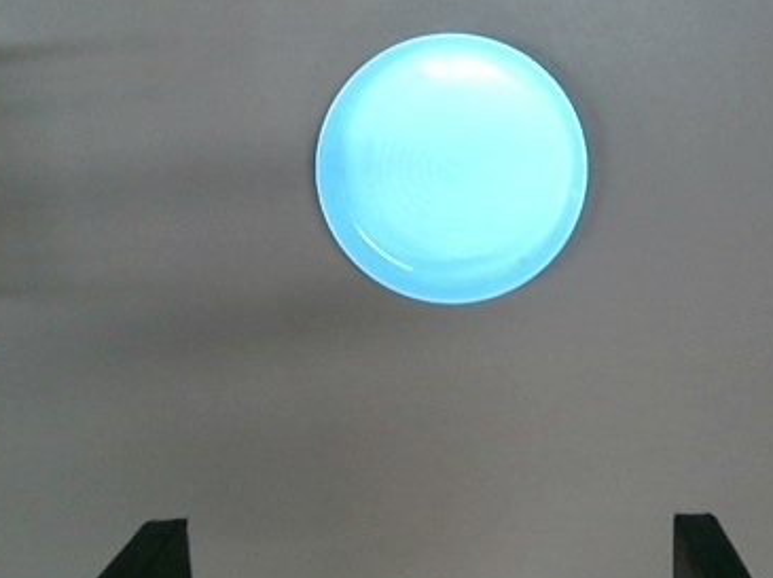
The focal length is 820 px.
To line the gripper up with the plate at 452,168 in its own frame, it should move 0.9 centimetres left and 5.8 centimetres up.
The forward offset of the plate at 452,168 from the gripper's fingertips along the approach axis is 41.5 centimetres.
